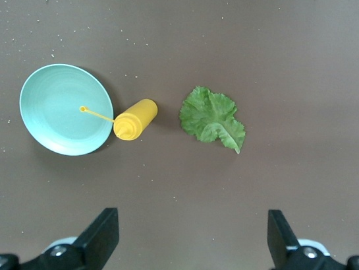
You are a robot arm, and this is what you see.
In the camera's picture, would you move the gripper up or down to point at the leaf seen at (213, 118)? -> up
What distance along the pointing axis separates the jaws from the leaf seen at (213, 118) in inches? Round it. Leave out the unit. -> 16
